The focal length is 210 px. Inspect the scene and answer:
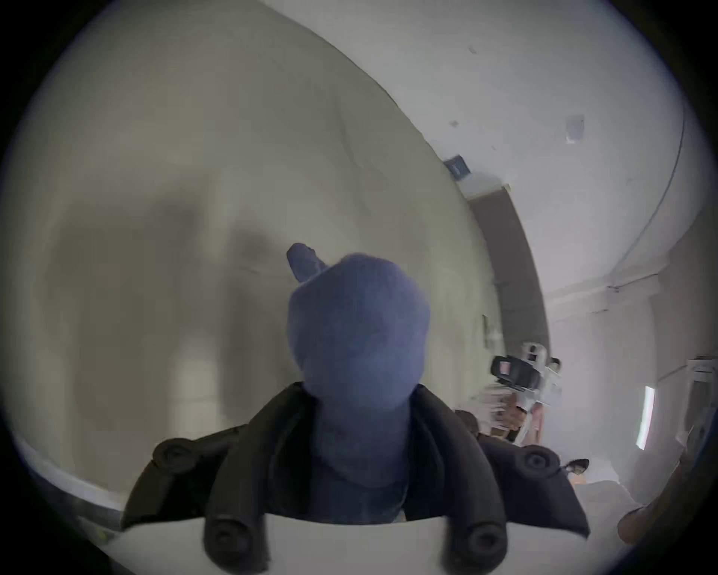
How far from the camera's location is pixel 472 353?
57.3 centimetres

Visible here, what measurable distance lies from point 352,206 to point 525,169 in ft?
4.98

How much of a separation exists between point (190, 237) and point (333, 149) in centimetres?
22.4

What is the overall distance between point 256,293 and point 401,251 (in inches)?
9.39

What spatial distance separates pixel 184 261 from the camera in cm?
11.4

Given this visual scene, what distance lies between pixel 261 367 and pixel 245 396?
27mm

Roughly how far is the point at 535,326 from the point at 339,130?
121.3cm

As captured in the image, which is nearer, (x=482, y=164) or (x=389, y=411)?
(x=389, y=411)

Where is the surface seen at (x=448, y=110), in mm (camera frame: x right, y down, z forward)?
(446, -887, 754)

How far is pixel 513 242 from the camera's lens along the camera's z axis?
1.03 meters

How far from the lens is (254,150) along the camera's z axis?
16.3 centimetres

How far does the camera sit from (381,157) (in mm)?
365

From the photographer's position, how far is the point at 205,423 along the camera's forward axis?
0.10 m

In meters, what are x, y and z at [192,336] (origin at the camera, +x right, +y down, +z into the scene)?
(-0.112, 0.032, 0.111)

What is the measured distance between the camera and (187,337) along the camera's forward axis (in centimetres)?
10.9

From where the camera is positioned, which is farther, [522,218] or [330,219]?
[522,218]

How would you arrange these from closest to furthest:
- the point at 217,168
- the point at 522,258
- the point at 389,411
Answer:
the point at 389,411 → the point at 217,168 → the point at 522,258

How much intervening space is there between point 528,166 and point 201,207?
5.525 ft

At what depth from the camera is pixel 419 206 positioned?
452mm

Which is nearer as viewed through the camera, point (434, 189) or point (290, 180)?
point (290, 180)

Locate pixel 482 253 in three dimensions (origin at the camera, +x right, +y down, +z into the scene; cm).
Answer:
(66.8, -19.2, 102.4)

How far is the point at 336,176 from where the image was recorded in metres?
0.25

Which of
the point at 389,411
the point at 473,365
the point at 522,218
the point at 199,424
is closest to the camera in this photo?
the point at 389,411
